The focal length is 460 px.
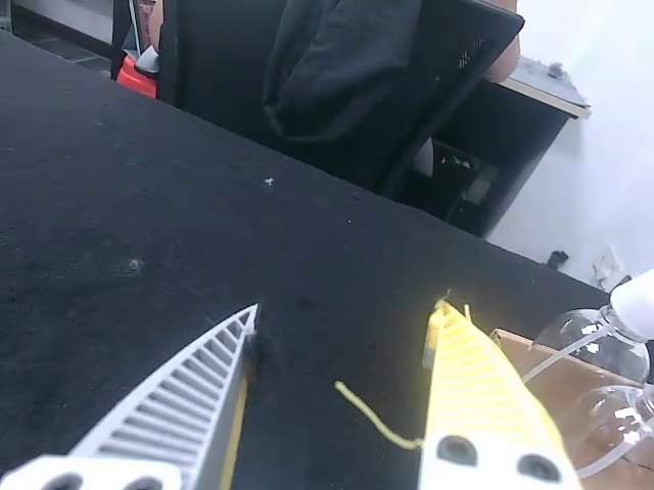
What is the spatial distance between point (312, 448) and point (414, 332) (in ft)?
0.398

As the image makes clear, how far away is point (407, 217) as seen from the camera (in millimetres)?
444

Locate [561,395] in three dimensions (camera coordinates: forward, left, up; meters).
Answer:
(0.202, -0.106, -0.067)

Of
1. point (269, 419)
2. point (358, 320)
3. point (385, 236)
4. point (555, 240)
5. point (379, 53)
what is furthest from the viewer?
point (555, 240)

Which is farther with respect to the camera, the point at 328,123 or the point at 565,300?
the point at 328,123

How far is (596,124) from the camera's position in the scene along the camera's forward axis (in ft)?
5.838

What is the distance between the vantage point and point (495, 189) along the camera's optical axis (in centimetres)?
195.7

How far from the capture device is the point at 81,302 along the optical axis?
254 millimetres

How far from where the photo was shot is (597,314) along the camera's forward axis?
195 millimetres

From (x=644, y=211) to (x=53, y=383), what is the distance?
1.737 meters

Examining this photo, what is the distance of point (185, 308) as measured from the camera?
27.3cm

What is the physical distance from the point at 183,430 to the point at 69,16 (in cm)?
248.4

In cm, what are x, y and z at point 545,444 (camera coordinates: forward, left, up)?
(7.9, -3.9, -3.5)

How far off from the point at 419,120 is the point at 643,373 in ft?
1.957

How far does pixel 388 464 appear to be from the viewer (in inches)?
9.18

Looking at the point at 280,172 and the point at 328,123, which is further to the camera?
the point at 328,123

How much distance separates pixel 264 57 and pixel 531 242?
5.482ft

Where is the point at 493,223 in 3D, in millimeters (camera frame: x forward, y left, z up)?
(2090, -794, 75)

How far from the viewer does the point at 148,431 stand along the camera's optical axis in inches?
2.96

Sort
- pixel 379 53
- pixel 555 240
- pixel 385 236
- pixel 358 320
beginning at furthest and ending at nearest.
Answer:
pixel 555 240 → pixel 379 53 → pixel 385 236 → pixel 358 320

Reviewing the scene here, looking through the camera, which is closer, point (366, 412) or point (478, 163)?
point (366, 412)

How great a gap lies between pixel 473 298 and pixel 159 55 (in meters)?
0.620

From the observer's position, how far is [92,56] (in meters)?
2.060
